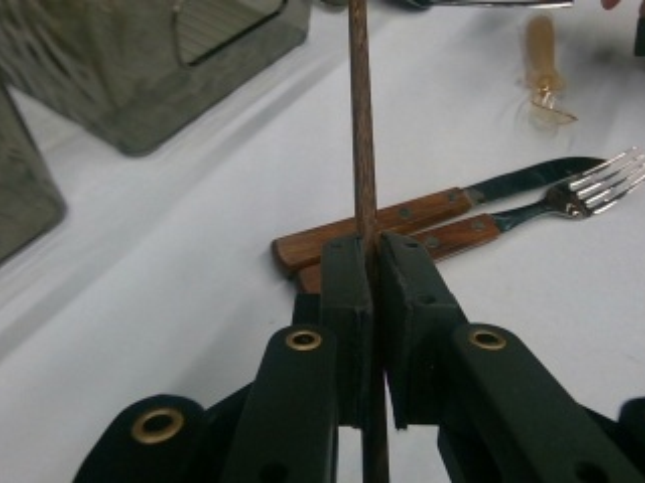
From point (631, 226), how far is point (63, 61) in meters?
0.280

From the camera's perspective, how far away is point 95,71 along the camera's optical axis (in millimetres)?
173

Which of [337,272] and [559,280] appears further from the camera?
[559,280]

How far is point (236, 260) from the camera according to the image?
0.184 meters

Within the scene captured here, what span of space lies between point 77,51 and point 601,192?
25.6 centimetres

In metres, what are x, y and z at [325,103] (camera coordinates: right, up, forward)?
(0.002, 0.079, 0.250)

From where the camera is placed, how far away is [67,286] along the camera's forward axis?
0.168 m

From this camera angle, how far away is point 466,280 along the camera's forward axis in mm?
193

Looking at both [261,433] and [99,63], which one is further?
[99,63]

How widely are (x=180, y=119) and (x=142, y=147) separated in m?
0.024

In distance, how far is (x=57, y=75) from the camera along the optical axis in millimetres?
191

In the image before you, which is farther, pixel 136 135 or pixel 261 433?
pixel 136 135

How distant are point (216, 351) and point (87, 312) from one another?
0.050 meters

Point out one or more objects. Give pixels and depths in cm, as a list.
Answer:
- wood-handled knife (426, 210): 19.9 cm
- dark wooden chopstick (363, 121): 11.2 cm

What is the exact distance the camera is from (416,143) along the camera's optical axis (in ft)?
0.789

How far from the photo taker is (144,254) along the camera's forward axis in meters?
0.180

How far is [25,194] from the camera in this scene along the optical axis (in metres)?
0.161

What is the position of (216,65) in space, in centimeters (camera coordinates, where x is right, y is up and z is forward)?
(-5.2, 8.8, 21.8)
